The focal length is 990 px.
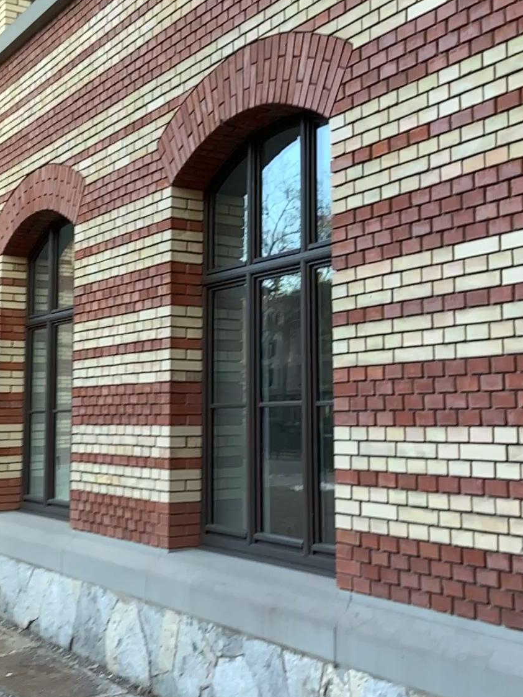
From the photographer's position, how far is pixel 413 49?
4.42 m

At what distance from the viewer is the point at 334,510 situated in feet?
15.8

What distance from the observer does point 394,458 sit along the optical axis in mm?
4435

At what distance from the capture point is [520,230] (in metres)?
3.87

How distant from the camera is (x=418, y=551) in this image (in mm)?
4291

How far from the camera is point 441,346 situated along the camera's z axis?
4210 millimetres

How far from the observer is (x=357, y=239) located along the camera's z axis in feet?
15.5

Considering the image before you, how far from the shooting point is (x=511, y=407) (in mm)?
3887
